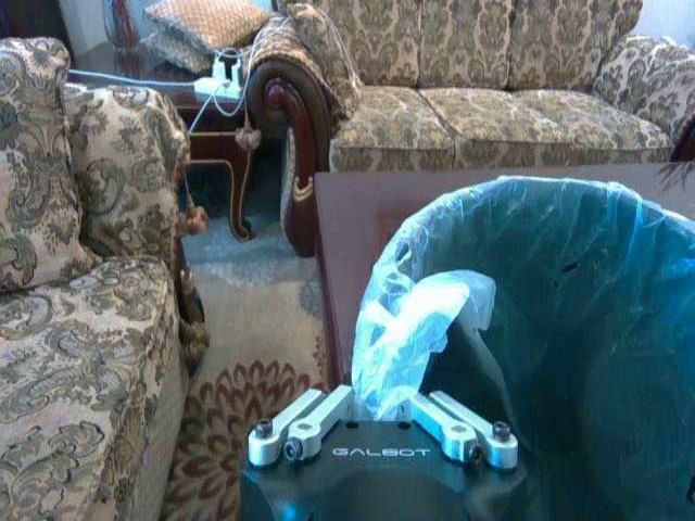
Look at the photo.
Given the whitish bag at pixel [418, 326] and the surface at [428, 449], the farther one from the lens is the whitish bag at pixel [418, 326].
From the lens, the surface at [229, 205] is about 153.6 centimeters away.
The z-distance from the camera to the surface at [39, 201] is 71.7 centimeters.
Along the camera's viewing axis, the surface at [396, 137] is 142.4 centimeters out.
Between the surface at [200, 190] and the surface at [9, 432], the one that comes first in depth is the surface at [9, 432].
